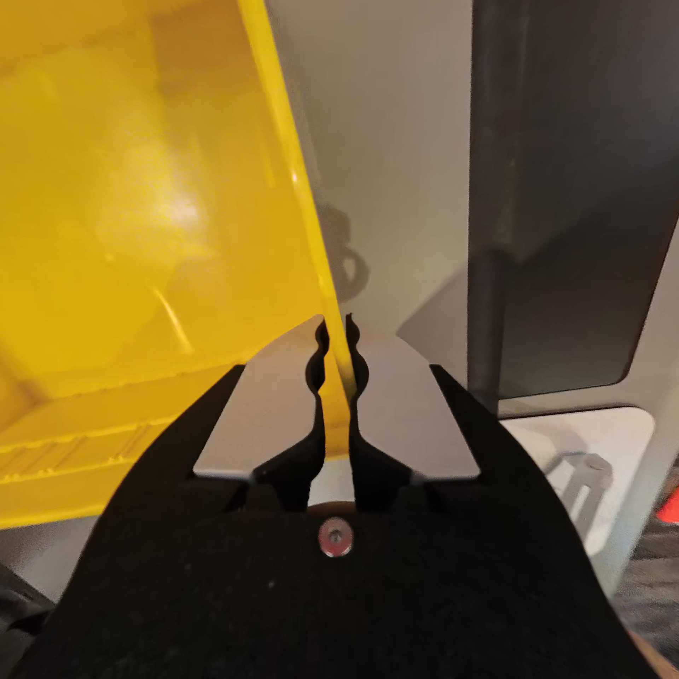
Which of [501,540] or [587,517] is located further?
[587,517]

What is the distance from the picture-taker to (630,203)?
0.538ft

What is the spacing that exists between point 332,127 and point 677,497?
2009mm

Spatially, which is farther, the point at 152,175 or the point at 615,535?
the point at 615,535

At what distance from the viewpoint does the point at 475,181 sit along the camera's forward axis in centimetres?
16.1

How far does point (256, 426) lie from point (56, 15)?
0.20 meters

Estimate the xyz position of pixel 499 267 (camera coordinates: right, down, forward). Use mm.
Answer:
(103, -46, 183)

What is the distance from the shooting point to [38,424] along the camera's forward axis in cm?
20.4

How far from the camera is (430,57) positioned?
137 millimetres

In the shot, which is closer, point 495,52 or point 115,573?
point 115,573

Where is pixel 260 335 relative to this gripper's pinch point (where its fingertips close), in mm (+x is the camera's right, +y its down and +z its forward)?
(-56, 7, 61)

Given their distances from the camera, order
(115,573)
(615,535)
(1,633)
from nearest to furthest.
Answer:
(115,573) < (615,535) < (1,633)

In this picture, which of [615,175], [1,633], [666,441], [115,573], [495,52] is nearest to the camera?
[115,573]

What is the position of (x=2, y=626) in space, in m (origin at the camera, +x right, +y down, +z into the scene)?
(-0.622, 0.530, 0.526)

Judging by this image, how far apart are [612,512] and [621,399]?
0.14 m

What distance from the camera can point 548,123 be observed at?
0.15 meters

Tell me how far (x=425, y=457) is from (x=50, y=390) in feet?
0.97

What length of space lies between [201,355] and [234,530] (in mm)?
184

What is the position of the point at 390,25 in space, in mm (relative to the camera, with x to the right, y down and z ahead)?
(24, -146, 132)

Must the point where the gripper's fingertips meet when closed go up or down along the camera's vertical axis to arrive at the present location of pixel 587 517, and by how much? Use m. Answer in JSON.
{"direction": "down", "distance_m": 0.138}

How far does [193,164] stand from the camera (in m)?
0.16

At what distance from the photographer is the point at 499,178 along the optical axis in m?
0.16

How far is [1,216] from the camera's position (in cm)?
17.2

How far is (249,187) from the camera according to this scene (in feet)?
0.53

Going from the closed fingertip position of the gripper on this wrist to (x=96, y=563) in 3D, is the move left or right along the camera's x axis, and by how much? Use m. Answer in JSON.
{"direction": "left", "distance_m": 0.041}

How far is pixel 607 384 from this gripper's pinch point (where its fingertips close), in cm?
22.9

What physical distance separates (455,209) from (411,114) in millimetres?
55
